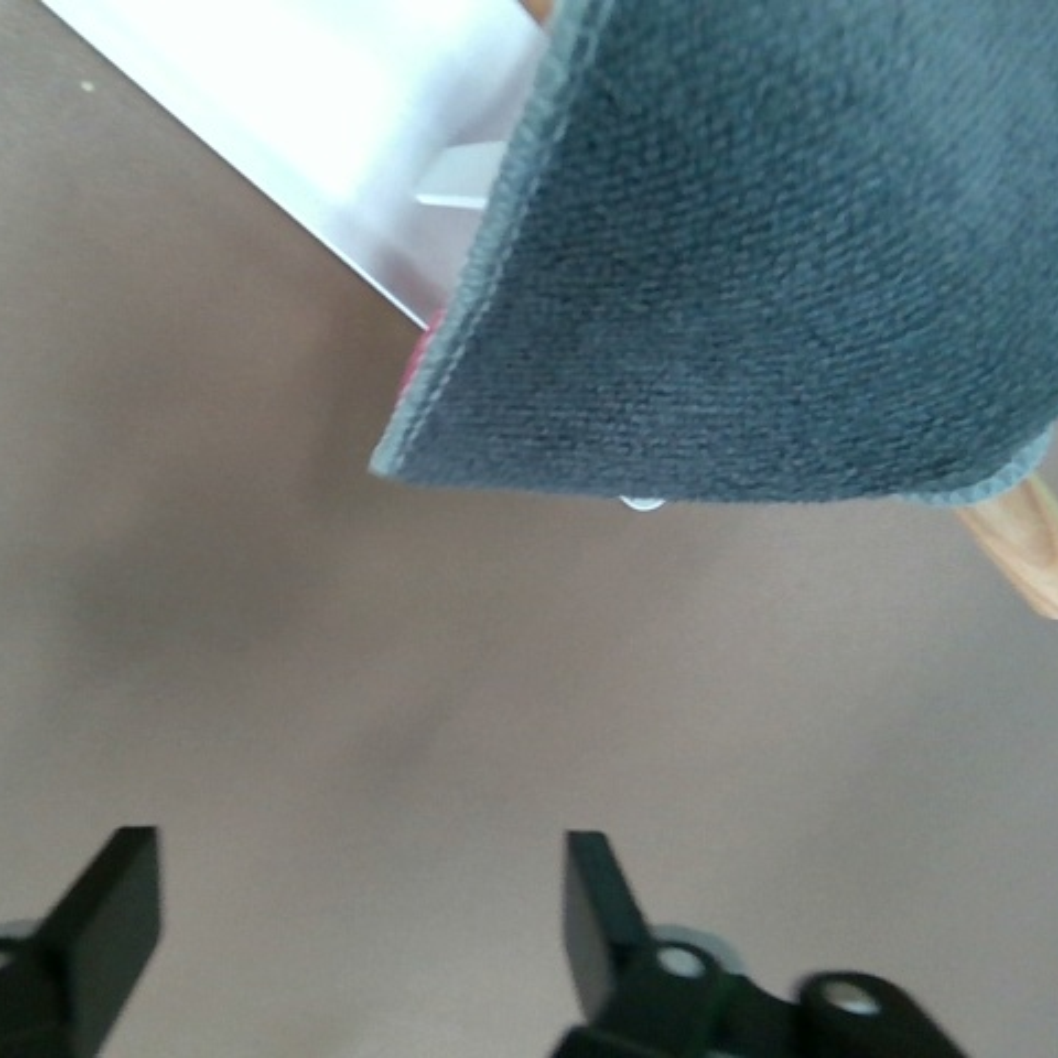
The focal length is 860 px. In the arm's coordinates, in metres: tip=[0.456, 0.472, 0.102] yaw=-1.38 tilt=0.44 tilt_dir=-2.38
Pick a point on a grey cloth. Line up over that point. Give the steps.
Grey cloth: at (796, 241)
Going straight down, the gripper lands at: (297, 600)
Error right in the image ≈ 0.054 m
Error up in the image ≈ 0.114 m
Image right, in the arm's axes = (cos(yaw), sin(yaw)) = (cos(-1.38), sin(-1.38)) = (0.190, -0.982)
Image up, in the arm's axes = (-sin(yaw), cos(yaw)) = (0.982, 0.190)
Move = error right × image right + error up × image up = 0.054 × (0.190, -0.982) + 0.114 × (0.982, 0.190) = (0.122, -0.031) m
Target = tip + move = (0.456, 0.472) + (0.122, -0.031) = (0.578, 0.441) m
Distance to move = √(0.122² + (-0.031)²) = 0.126 m
Lined up before moving (within 0.02 m)? 0.126 ≥ 0.02, so no
